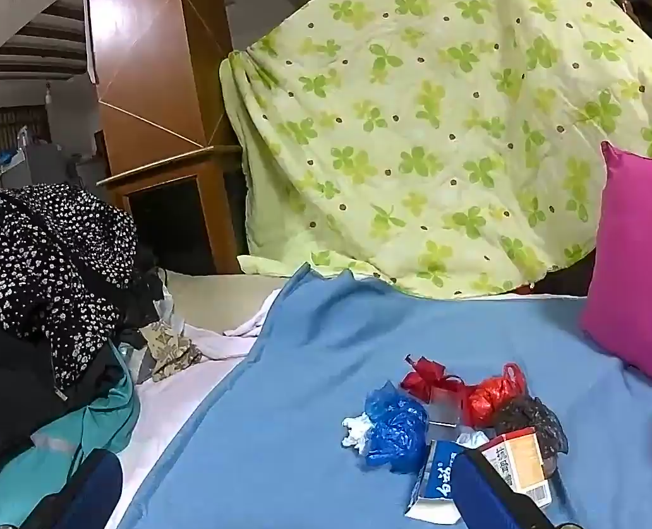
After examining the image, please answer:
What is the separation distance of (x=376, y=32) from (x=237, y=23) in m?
3.29

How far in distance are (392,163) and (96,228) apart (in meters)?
0.85

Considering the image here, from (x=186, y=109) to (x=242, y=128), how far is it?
20.3cm

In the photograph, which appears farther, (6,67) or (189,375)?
(6,67)

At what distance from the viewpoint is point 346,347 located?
0.73m

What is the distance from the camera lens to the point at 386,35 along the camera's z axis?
107.7cm

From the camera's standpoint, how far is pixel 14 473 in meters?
0.35

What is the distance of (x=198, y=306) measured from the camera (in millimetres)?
944

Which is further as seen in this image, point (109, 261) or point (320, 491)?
point (109, 261)

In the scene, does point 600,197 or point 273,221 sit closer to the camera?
point 600,197

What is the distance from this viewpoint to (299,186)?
3.629ft

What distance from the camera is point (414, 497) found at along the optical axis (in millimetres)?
343

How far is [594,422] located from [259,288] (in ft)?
2.63

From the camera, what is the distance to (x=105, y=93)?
1.06m

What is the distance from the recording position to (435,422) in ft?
1.43

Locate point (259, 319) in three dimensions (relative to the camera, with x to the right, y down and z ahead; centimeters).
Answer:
(-14.4, 12.0, 83.3)

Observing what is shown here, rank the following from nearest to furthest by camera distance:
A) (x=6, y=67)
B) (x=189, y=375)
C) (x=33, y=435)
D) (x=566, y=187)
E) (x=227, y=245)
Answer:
(x=33, y=435), (x=189, y=375), (x=566, y=187), (x=227, y=245), (x=6, y=67)

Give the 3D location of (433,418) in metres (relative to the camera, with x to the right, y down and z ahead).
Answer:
(0.137, 0.184, 0.441)

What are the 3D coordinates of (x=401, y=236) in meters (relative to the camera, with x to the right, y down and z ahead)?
(0.209, -0.082, 1.064)

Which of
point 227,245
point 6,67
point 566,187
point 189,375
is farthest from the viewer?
point 6,67

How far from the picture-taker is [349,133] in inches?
45.14

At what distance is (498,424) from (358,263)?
0.71m

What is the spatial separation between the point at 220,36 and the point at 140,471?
4.497 feet
